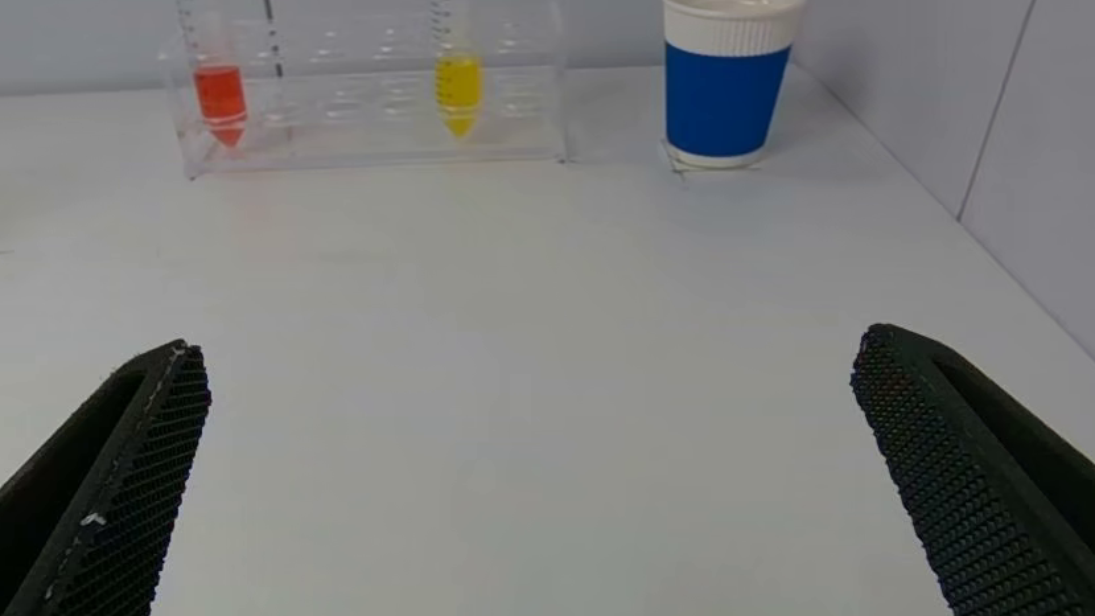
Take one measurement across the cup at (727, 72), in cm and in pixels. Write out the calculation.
Physical size ~ 6.3 cm
Opposite edges: (666, 72), (783, 72)
Apparent size = 783 - 666 = 117 px
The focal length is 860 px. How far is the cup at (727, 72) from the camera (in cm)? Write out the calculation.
Distance from the camera = focal length * physical size / apparent size = 860 * 6.3 / 117 = 46.3 cm
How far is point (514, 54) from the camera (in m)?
0.67
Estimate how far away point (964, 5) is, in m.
0.43
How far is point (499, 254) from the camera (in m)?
0.44
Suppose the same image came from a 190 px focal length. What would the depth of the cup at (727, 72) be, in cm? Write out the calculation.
Distance from the camera = focal length * physical size / apparent size = 190 * 6.3 / 117 = 10.2 cm
